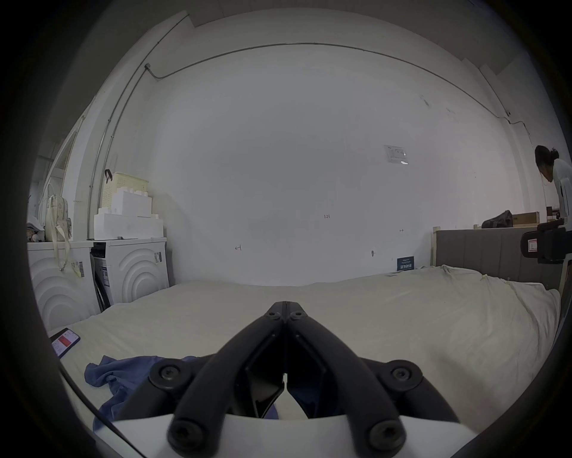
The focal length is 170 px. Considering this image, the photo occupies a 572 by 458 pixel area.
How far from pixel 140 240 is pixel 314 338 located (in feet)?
4.09

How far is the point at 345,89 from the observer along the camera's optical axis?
1.18 meters

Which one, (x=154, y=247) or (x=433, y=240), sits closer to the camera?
(x=154, y=247)

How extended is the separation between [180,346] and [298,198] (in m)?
1.08

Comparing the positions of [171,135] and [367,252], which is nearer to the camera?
[367,252]

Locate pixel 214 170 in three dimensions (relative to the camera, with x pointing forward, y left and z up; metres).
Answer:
(1.220, 0.578, 0.471)

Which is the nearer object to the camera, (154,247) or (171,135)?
(154,247)

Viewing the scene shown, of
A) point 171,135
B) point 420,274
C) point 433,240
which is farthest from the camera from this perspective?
point 171,135

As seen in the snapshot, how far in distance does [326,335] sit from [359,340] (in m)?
0.50

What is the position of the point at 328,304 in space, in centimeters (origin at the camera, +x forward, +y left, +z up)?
(72.7, -19.8, -35.2)

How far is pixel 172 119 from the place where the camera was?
49.71 inches

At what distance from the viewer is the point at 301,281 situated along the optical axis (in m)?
1.16

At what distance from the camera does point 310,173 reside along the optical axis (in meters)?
1.18

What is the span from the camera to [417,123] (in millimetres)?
1141

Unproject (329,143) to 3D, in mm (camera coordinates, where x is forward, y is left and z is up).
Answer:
(1179, -337, 669)

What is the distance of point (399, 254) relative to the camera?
1132mm

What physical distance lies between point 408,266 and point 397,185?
2.167 feet

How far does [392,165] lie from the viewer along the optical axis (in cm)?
115.2

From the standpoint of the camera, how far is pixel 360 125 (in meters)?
1.17

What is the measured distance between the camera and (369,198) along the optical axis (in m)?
1.16

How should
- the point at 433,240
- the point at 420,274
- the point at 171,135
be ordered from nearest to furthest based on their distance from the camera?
the point at 420,274, the point at 433,240, the point at 171,135

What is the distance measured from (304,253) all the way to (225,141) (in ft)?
3.58

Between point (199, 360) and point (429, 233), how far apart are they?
5.453 feet
